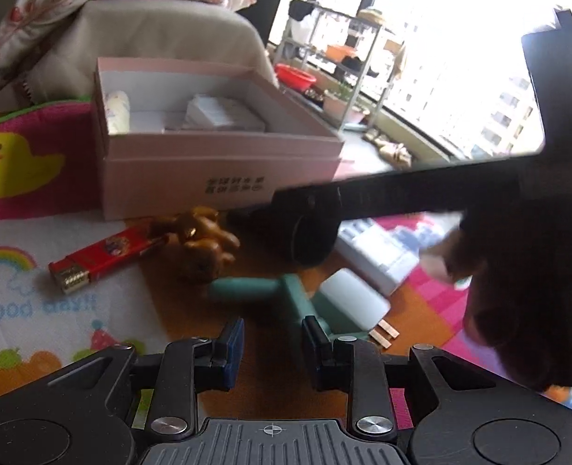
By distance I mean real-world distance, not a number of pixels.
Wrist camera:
Euclidean distance the spot at (436, 179) to the spot at (189, 81)	344 mm
the spot at (85, 184) range from camera	246 mm
camera proximity the spot at (436, 179) vs the spot at (189, 81)	the spot at (436, 179)
foreground pick, the spot at (74, 99) vs the spot at (87, 184)	the spot at (87, 184)
estimated 3D distance, the spot at (74, 99) to the spot at (490, 248)	445 mm
the spot at (282, 29) or the spot at (490, 248) in front	the spot at (490, 248)
